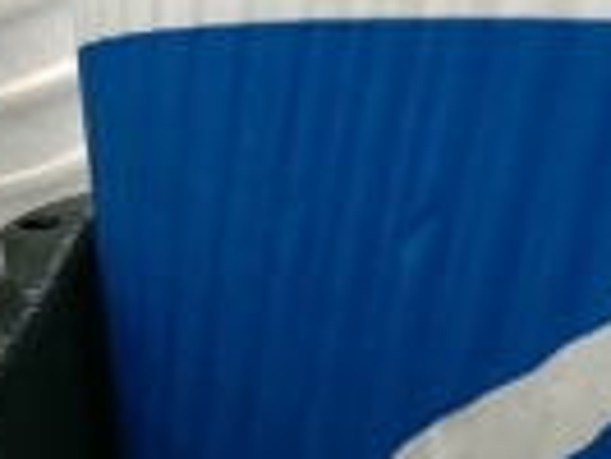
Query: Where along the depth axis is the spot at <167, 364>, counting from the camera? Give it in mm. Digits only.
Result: 76
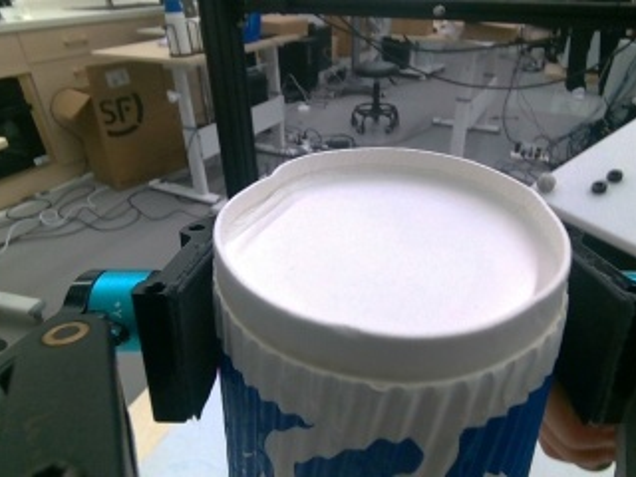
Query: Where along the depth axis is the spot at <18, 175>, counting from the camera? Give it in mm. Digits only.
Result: 2289
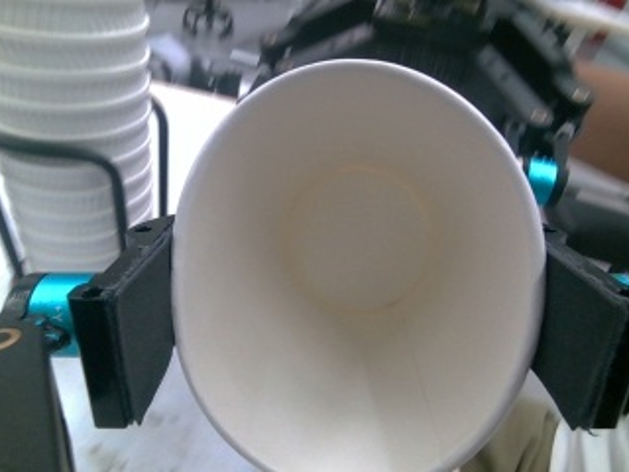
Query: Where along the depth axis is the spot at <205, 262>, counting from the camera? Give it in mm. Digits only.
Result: 91
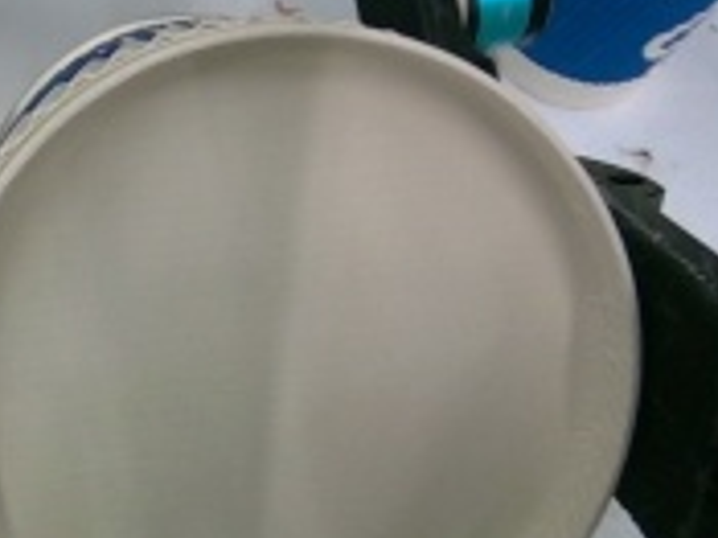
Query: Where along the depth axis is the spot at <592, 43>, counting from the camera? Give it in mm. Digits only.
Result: 307
